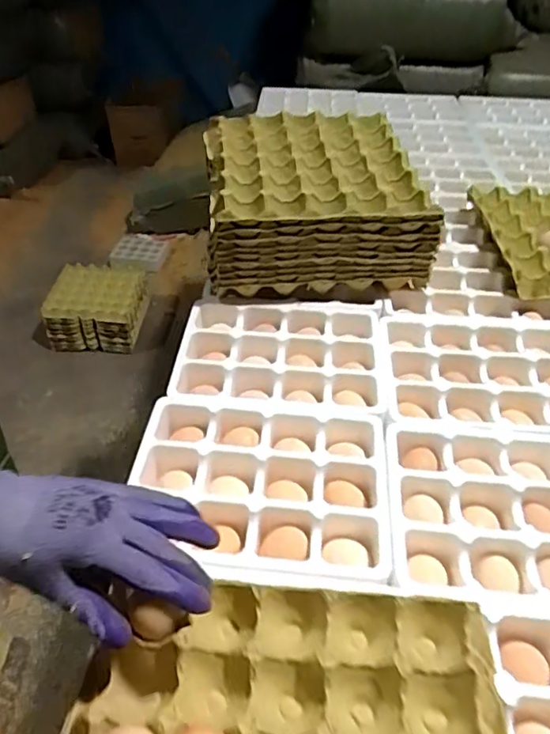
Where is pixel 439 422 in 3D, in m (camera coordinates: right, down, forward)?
(0.178, 0.060, 0.598)

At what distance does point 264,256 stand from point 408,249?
0.18m

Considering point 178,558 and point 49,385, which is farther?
point 49,385

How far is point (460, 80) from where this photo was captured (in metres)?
2.14

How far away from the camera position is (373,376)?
64.7cm

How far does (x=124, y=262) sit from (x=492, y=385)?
6.290 feet

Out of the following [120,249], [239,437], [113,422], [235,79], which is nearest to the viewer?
[239,437]

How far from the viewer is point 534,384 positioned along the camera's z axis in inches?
25.72

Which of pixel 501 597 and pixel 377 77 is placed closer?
pixel 501 597

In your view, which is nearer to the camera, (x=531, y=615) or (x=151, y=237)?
(x=531, y=615)

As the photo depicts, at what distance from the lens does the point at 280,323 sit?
742mm

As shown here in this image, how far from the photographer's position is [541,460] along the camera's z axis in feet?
1.96

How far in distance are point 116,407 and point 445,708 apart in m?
1.54

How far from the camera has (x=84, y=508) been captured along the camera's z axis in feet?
1.16

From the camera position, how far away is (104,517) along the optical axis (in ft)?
1.17

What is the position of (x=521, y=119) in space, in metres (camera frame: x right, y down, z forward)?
(0.579, -0.579, 1.298)

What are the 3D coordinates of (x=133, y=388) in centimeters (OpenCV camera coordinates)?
(-46.1, 7.1, 180.7)

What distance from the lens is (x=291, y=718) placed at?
384 mm

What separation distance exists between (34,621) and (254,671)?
1143mm

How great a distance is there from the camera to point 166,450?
22.36 inches

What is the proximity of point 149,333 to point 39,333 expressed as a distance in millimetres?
399

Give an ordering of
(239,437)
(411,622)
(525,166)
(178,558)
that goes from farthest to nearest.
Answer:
(525,166), (239,437), (411,622), (178,558)

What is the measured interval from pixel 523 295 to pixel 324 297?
0.27 m
